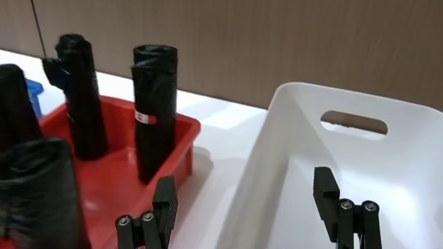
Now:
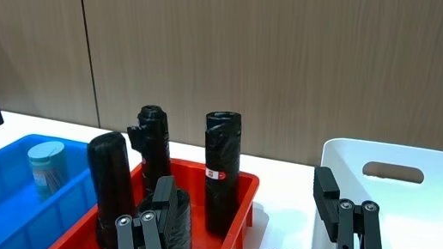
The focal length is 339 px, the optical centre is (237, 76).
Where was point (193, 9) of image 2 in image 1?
out of view
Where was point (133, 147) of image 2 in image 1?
[52, 83]
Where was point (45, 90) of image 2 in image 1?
out of view
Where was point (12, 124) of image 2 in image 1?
out of view
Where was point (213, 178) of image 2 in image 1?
[142, 122]
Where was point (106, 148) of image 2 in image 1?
out of view
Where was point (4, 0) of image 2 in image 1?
out of view
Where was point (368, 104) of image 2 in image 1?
[338, 45]
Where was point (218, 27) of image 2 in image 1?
out of view
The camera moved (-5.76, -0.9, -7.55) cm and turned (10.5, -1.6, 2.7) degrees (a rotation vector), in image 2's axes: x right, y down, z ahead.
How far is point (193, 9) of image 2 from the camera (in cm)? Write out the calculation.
In image 1: out of view, so can't triangulate
Estimated depth ≈ 59.8 cm
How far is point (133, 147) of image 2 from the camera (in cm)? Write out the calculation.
In image 1: (52, 83)
Lens distortion: small
Without the rotation = (52, 83) rotated by (-10.5, 1.6, -2.7) degrees = (62, 154)
Shift in x = 62 − 133 = -71 px
Pixels from centre = 62 − 237 = -175 px
Depth = (focal length × move right − pixels from centre × move ahead) ÷ shift = (339 × (-5.76) − (-175) × (-7.55)) ÷ (-71) = (-1952.64 − 1321.25) ÷ (-71) = -3273.89 ÷ (-71) = 46.1 cm
